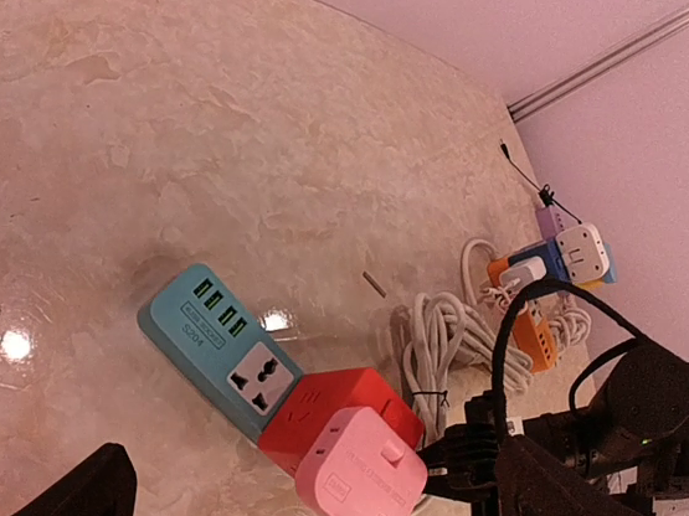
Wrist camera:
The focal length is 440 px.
What's the lateral misalignment of the red cube adapter located at <322, 393> relative to the jaws in cm?
right 0.7
How much further along its pointing direction must the tool tip go to reach the level of the red cube adapter located at <322, 393> in cm? Digits only.
11.6
